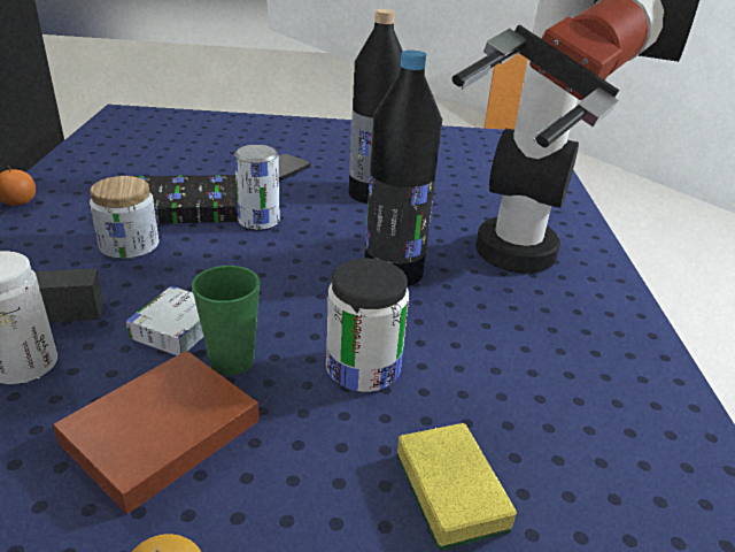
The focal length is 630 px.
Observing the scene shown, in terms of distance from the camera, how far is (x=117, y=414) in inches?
24.37

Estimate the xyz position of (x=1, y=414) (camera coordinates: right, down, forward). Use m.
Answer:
(-0.378, 0.143, 0.647)

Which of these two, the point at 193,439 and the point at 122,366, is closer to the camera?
the point at 193,439

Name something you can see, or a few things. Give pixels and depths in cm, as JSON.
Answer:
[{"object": "cup", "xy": [229, 316], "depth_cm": 66.1}, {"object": "sponge", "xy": [454, 487], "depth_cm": 56.7}, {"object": "book", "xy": [193, 198], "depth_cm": 102.2}, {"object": "box", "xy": [168, 322], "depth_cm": 74.5}]

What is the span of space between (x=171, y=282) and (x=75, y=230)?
223 millimetres

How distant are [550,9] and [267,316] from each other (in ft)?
1.708

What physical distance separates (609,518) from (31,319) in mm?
608

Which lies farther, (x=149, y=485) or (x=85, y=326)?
(x=85, y=326)

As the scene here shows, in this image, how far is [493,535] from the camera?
0.556 meters

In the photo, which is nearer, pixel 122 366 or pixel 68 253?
pixel 122 366

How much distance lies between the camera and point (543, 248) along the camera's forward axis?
93.4 cm

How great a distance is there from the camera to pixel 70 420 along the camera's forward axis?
0.609 m

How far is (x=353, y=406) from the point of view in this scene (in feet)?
2.250

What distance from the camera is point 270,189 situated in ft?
3.176

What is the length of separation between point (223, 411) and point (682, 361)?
1.843 ft

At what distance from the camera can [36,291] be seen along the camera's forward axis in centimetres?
65.6

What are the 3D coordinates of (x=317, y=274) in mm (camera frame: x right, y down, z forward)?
(-72, -2, 905)

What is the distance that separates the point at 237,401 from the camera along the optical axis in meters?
0.643
